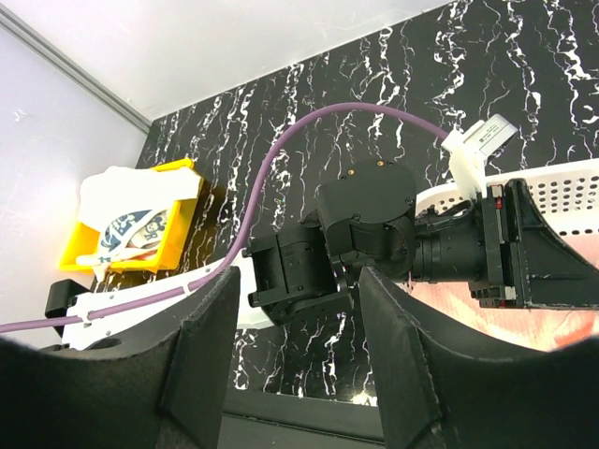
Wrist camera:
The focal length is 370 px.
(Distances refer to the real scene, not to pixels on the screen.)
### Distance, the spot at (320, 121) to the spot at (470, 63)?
I get 277 millimeters.

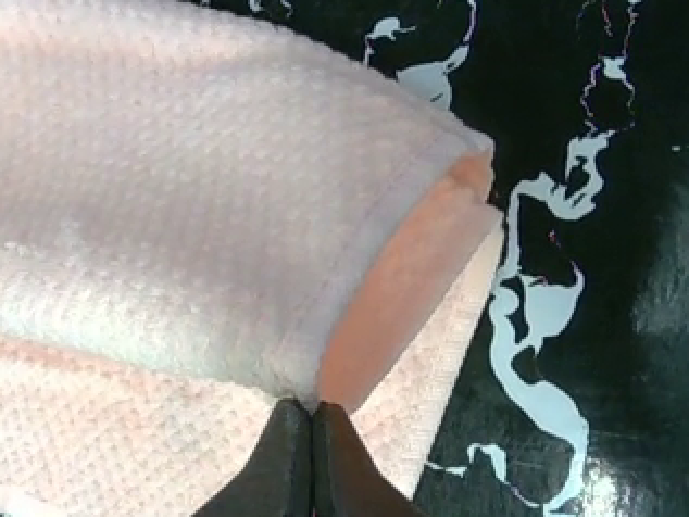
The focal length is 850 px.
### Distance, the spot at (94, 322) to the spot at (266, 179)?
I get 46 millimeters.

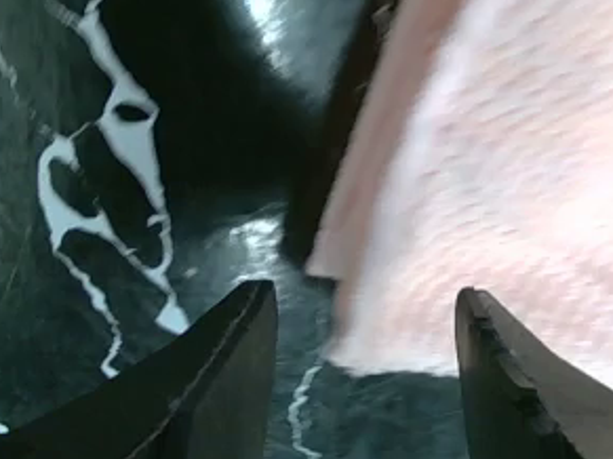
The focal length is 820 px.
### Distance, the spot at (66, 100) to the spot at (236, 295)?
I get 57 millimeters.

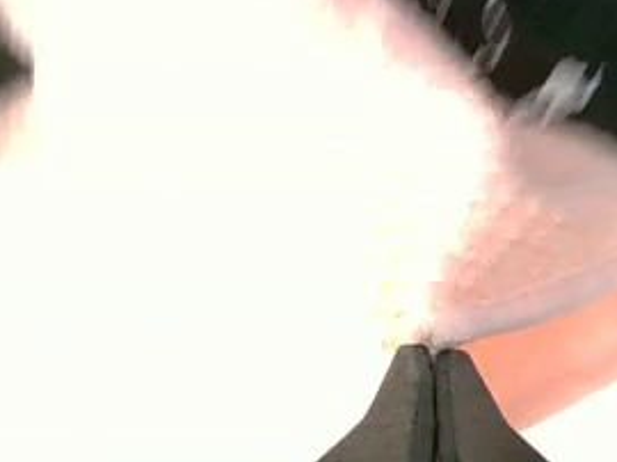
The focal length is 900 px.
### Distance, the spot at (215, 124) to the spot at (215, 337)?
I get 61 millimeters.

